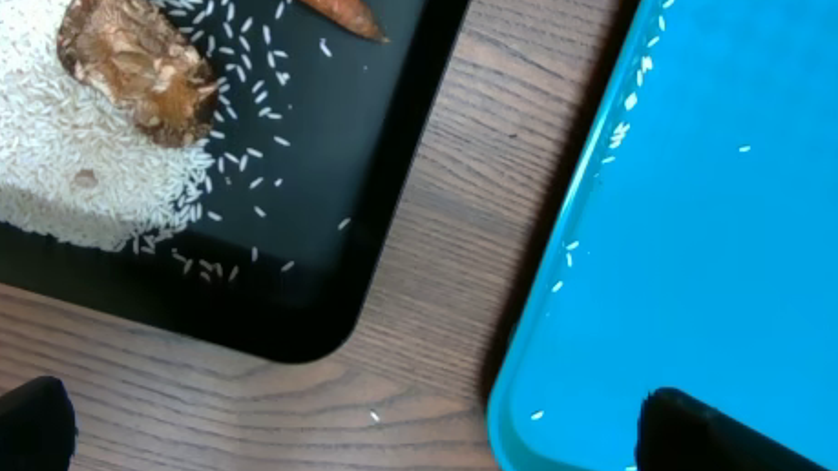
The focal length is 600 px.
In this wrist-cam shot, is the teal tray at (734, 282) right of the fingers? yes
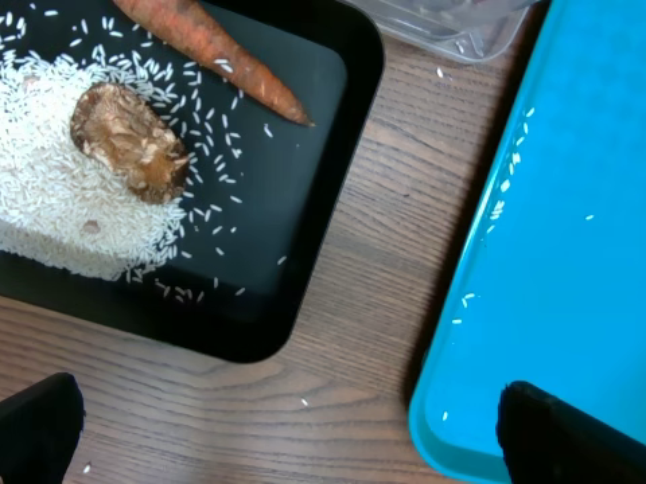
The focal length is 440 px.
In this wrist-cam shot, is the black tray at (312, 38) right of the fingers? yes
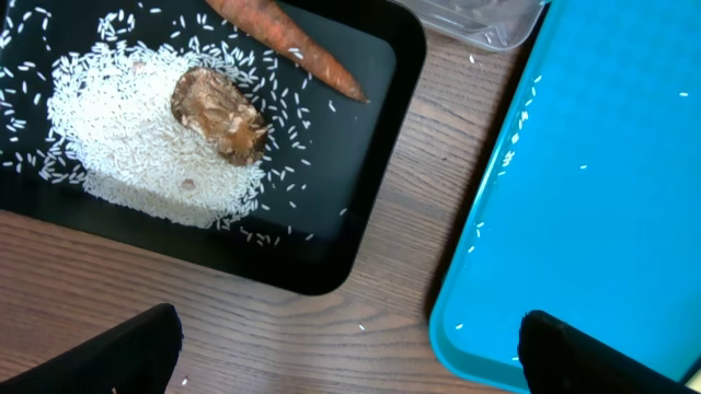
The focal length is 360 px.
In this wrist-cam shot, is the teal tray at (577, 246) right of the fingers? yes
